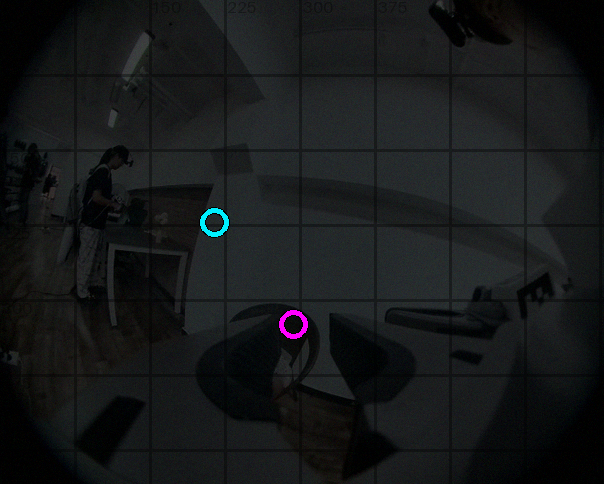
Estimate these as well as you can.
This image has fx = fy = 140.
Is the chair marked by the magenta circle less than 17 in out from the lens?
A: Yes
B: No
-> B
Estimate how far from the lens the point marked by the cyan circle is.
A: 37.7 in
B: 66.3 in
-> A
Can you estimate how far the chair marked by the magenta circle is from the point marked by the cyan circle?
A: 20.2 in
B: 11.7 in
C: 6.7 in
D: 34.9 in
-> D
